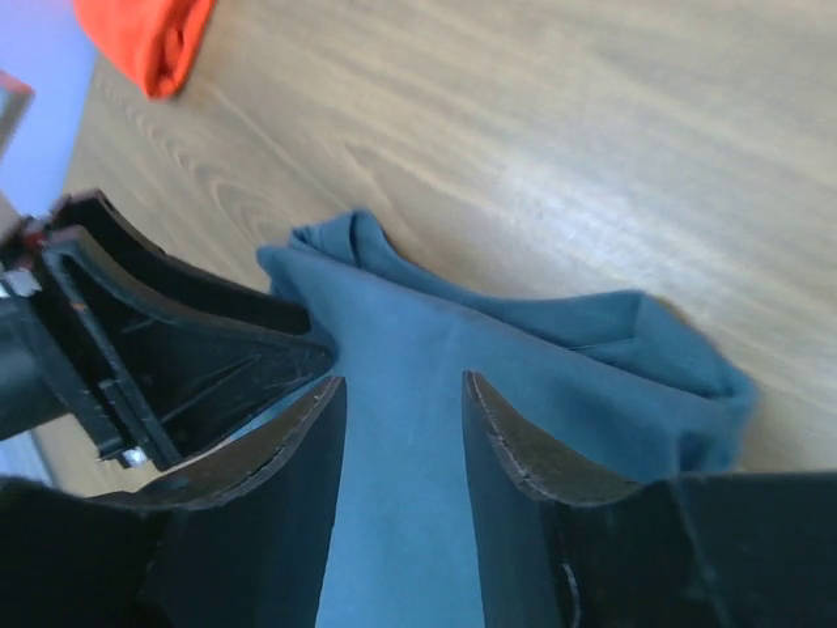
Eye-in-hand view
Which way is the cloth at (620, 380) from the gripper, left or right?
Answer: right
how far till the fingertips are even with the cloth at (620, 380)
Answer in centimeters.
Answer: 2.4cm
